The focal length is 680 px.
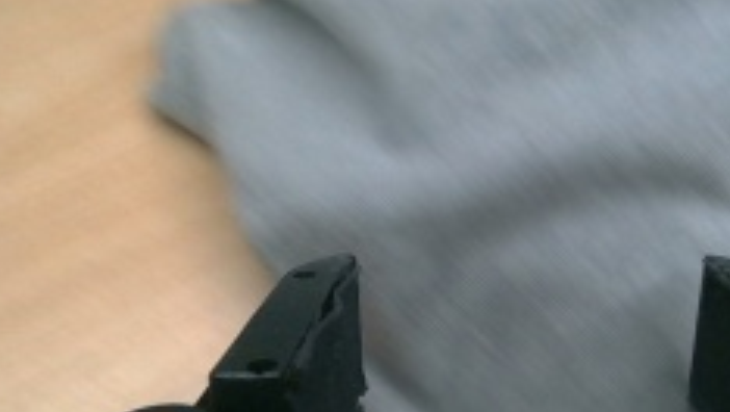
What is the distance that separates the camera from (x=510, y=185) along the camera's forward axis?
0.11 metres

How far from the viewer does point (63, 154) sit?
0.590ft

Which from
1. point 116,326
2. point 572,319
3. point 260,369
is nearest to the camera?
point 260,369

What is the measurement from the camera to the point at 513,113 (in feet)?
0.42

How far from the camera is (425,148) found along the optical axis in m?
0.12

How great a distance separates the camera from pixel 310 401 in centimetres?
7.5

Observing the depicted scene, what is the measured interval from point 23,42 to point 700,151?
182 mm

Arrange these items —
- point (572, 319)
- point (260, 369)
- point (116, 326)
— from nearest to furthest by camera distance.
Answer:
point (260, 369) → point (572, 319) → point (116, 326)

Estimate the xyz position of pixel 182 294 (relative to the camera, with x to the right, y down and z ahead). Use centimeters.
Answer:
(-3.9, 2.0, 15.3)

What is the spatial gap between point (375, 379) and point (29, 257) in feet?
0.30

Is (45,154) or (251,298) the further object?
(45,154)

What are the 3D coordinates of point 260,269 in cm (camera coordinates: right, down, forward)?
(-2.3, 1.4, 15.5)

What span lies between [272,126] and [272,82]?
13 mm

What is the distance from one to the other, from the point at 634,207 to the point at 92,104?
5.66 inches

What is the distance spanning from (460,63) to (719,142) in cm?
5.2

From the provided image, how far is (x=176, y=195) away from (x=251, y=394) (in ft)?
0.35

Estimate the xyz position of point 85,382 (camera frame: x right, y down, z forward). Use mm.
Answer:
(-55, 36, 142)

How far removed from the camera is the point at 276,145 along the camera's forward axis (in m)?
0.13

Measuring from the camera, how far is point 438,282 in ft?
0.36

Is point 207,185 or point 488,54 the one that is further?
point 207,185

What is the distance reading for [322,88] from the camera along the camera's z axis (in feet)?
0.46

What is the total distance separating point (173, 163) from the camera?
175 mm
